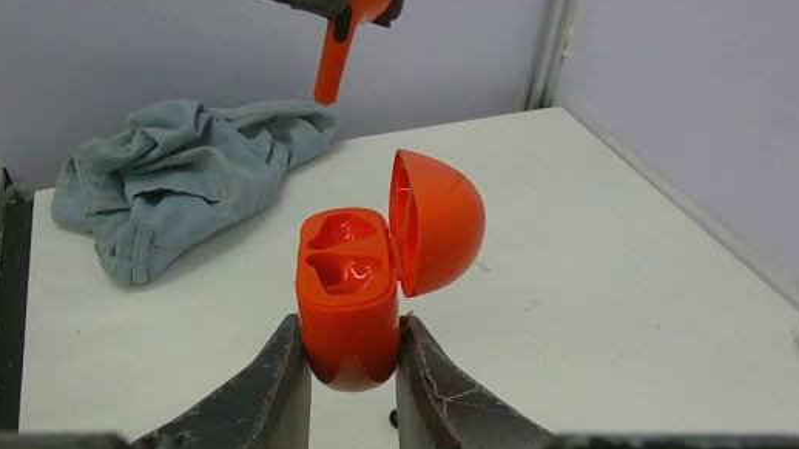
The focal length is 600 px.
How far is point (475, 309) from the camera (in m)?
0.57
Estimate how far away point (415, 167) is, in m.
0.12
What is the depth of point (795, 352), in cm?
53.8
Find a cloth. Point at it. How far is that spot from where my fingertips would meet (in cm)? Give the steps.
Where the fingertips would meet: pixel (356, 326), depth: about 14.9 cm
Cloth: pixel (190, 170), depth: about 64.9 cm
Forward = object depth - fingertip depth = 64.9 - 14.9 = 50.0 cm
Right of the fingertips: about -18.5 cm
Down from the fingertips: about -11.1 cm
Straight-line distance = sqrt(forward^2 + right^2 + down^2) = sqrt(50.0^2 + (-18.5)^2 + (-11.1)^2) = 54.5 cm
